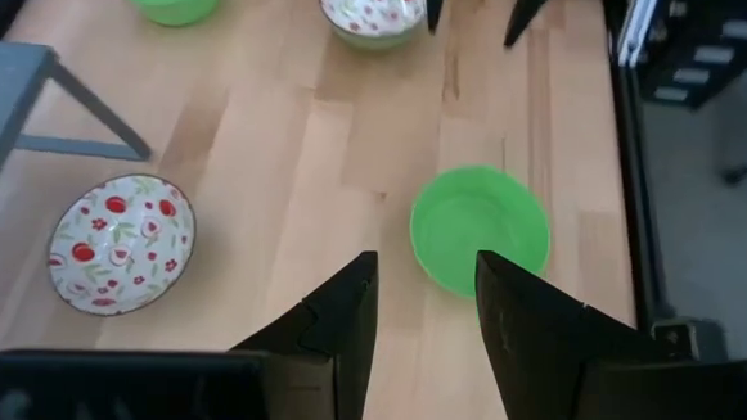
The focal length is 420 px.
### The green bowl seen at (x=477, y=212): nearer than 5.3 inches to the end effector's fingertips?
No.

### Is the patterned bowl seen at (x=122, y=238) beyond where the jaws end up after a 23 inches advance along their pointing direction?
No.

### How far is the patterned bowl seen at (x=122, y=238) displaced sideways from the gripper fingers? Tell me briefly.
Roughly 9.8 inches to the left for the patterned bowl seen at (x=122, y=238).

